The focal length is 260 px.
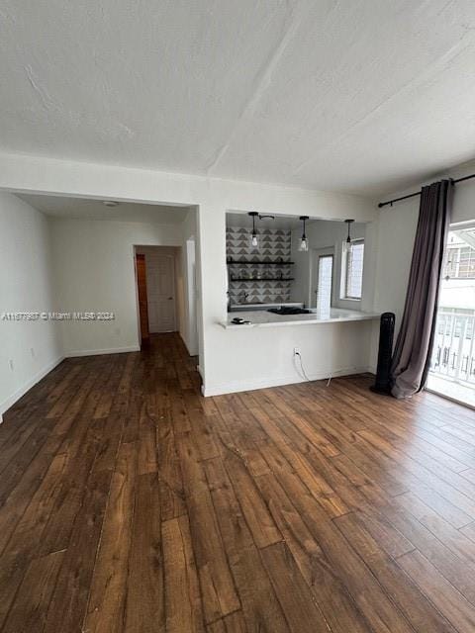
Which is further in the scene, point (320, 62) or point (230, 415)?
point (230, 415)

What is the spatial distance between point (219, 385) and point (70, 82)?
9.33 feet

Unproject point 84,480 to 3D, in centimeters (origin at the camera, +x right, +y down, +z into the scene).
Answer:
(-107, 115, 186)

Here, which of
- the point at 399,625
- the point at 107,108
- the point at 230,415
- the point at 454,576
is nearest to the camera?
the point at 399,625

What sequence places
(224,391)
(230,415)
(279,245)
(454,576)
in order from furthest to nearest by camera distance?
(279,245) > (224,391) > (230,415) > (454,576)

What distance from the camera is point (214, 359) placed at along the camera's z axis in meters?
3.16

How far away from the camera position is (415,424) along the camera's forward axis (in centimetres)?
255

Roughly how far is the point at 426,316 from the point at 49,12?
359 centimetres

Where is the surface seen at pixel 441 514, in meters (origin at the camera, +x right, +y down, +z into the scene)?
(1.21, 1.18, 1.57)

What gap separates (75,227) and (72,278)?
2.89 ft

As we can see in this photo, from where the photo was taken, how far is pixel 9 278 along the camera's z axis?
3021 mm

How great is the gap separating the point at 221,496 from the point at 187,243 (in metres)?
3.55

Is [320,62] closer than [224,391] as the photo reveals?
Yes

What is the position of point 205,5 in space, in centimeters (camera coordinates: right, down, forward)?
(-13, -122, 104)

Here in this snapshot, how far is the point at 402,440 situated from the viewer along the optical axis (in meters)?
2.30

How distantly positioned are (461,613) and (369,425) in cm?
150

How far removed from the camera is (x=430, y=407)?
287 cm

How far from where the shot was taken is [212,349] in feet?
10.3

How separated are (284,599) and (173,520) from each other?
69 cm

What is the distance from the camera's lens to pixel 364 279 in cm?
393

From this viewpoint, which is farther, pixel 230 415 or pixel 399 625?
pixel 230 415

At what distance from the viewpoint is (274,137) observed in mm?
2023

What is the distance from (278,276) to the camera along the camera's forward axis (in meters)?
6.27
